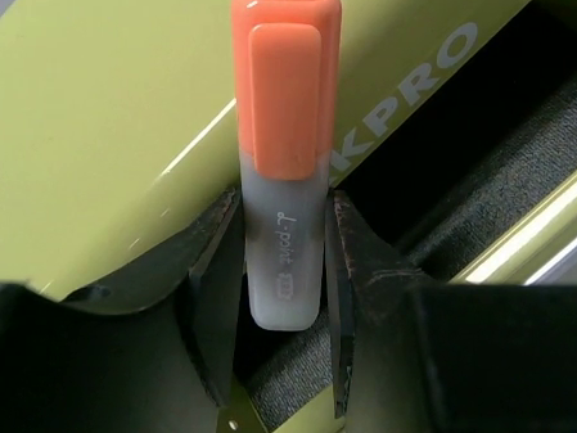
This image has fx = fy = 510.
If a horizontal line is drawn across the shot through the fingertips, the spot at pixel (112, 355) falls below it.
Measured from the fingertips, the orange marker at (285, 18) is 2.5 inches away.
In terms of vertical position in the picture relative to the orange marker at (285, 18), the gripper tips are further down.
